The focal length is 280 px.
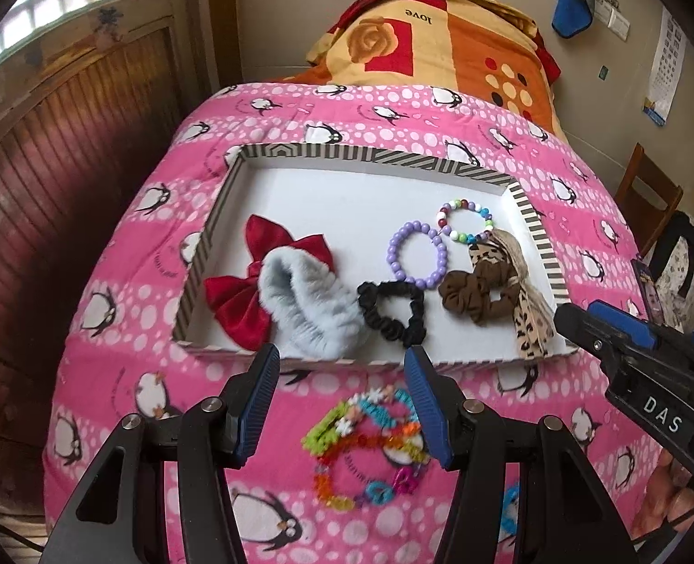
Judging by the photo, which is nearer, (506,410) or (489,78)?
(506,410)

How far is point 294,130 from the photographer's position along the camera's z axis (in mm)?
342

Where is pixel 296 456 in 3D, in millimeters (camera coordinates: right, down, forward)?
(-34, 118, 165)

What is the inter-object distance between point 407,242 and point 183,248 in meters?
0.21

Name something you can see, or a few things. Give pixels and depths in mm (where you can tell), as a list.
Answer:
- black scrunchie (393, 312)
- purple bead bracelet (417, 254)
- brown scrunchie (475, 293): 212 mm
- red velvet bow (238, 296): 201 mm
- pink penguin quilt (127, 277): 213 mm
- leopard-print ribbon (534, 323): 195 mm

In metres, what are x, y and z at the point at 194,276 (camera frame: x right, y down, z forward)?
(-0.116, -0.005, 0.195)

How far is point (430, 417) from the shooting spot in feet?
0.27

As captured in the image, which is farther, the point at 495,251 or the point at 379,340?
the point at 495,251

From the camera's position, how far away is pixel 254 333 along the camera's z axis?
196 mm

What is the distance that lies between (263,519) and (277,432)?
6.8cm

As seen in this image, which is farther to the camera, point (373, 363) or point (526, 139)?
point (526, 139)

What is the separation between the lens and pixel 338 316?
17.2 centimetres

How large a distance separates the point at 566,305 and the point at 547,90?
634 millimetres

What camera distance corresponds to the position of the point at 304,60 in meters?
0.57

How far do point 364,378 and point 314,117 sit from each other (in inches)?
13.77

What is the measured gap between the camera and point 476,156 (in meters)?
0.35

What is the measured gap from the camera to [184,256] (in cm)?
23.3

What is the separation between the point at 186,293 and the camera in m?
0.18
